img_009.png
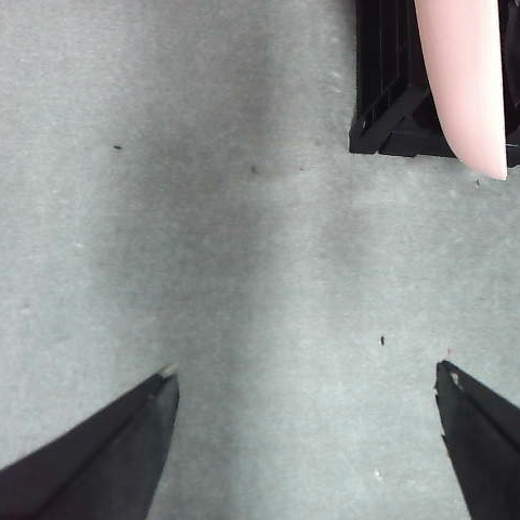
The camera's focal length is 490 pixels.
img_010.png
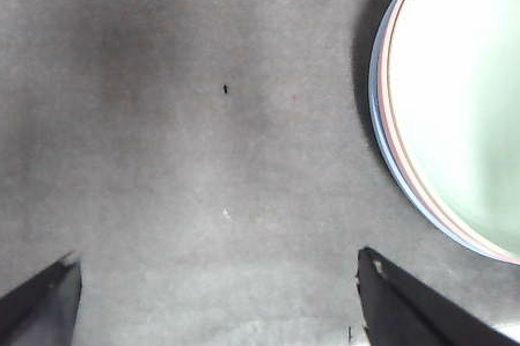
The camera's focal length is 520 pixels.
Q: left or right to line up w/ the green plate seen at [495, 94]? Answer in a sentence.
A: The lateral correction needed for the green plate seen at [495, 94] is to the right.
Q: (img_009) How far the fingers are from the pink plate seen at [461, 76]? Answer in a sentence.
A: The straight-line distance between the gripper tips and the pink plate seen at [461, 76] is 133 mm.
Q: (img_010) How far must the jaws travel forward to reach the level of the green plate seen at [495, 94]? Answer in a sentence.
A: The forward offset of the green plate seen at [495, 94] from the gripper's fingertips along the approach axis is 226 mm.
